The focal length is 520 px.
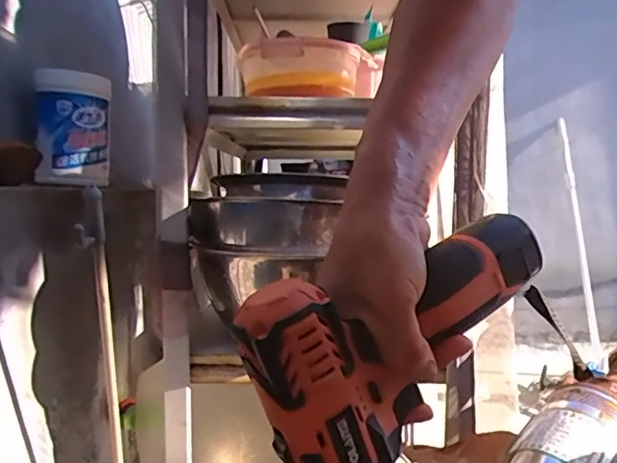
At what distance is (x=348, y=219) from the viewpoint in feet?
0.981

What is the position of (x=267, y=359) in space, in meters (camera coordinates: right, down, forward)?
(-0.019, 0.061, 0.248)

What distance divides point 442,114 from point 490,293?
4.75 inches

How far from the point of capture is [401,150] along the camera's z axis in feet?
1.044

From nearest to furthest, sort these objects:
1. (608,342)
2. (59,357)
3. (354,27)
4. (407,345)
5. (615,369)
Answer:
(407,345), (615,369), (59,357), (354,27), (608,342)

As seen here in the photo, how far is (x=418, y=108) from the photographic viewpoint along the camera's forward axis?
0.334 metres

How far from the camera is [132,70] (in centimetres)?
130.7

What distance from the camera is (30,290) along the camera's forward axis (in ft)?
1.832

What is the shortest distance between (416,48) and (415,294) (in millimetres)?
173

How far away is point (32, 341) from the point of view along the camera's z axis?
0.561 m

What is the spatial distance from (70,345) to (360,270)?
527 millimetres

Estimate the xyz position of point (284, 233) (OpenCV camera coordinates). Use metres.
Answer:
(-0.026, 0.003, 0.577)

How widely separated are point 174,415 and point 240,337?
379 mm

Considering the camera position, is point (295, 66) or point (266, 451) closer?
point (295, 66)

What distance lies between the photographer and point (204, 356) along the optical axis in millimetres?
587

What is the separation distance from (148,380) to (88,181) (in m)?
0.299

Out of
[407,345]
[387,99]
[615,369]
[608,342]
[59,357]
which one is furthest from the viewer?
[608,342]

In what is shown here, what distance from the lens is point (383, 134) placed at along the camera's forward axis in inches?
12.76

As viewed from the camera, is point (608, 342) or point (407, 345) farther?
point (608, 342)

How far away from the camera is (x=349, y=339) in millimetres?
274

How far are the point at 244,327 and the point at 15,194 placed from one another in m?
0.417

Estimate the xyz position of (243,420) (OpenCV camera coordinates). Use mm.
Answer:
(-84, 246, 678)

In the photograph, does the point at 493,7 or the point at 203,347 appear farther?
the point at 203,347
